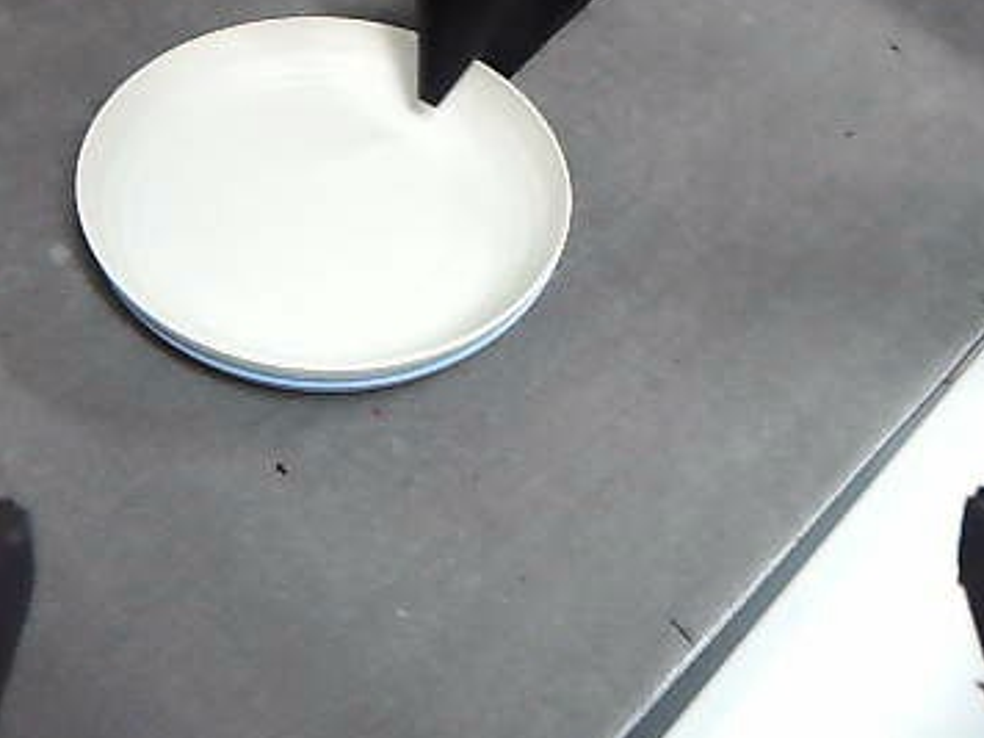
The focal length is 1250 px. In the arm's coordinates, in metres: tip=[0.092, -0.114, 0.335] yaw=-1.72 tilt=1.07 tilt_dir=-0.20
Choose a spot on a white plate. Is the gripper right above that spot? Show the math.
White plate: at (302, 200)
Spot straight below the gripper: below the image
Gap right in the image ≈ -0.062 m
Gap up in the image ≈ 0.308 m
Image right, in the arm's axes = (cos(yaw), sin(yaw)) = (cos(-1.72), sin(-1.72)) = (-0.149, -0.989)
Image up, in the arm's axes = (-sin(yaw), cos(yaw)) = (0.989, -0.149)
Move = gap right · image right + gap up · image up = -0.062 · (-0.149, -0.989) + 0.308 · (0.989, -0.149) = (0.314, 0.015) m
Target = tip + move = (0.092, -0.114) + (0.314, 0.015) = (0.406, -0.099) m
Length of the move = √(0.314² + 0.015²) = 0.314 m
Lined up (within 0.02 m)? 0.314 ≥ 0.02, so no
